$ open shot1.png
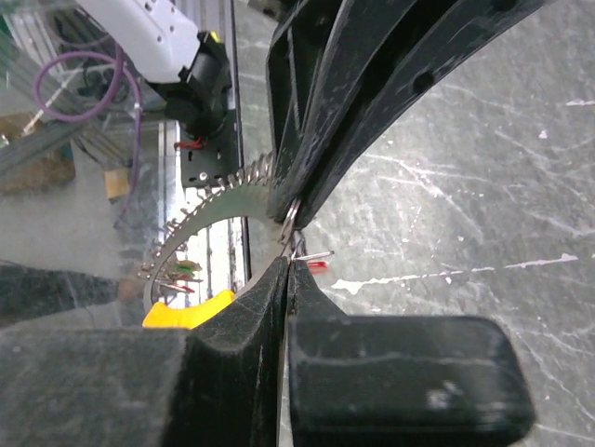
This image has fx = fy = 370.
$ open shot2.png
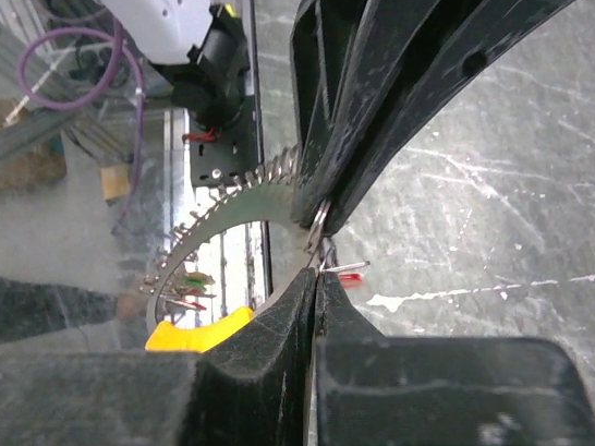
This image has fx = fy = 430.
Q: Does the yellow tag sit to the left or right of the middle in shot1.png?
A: Left
